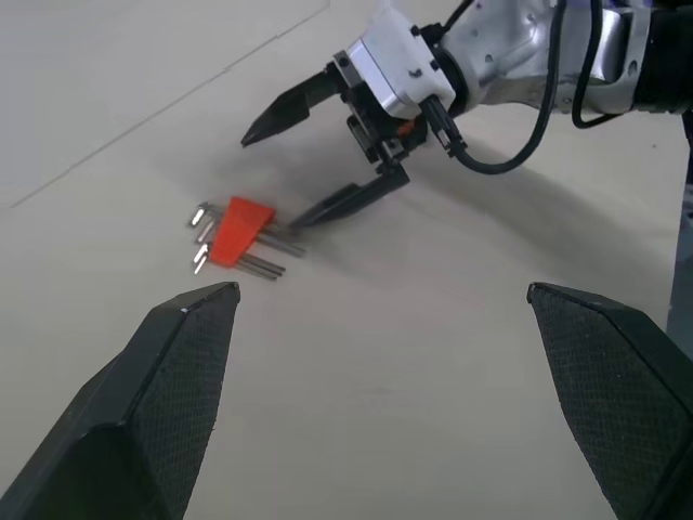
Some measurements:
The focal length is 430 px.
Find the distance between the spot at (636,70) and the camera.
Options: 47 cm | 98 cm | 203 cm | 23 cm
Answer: 23 cm
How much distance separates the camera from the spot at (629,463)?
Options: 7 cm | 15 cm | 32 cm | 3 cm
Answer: 7 cm
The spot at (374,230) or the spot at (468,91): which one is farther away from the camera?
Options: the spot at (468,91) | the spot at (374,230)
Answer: the spot at (374,230)
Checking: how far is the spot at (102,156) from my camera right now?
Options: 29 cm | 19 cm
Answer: 29 cm
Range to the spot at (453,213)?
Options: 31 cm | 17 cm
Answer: 31 cm
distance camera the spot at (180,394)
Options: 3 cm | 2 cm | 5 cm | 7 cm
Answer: 7 cm
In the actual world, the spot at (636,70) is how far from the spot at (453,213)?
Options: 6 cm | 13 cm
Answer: 13 cm
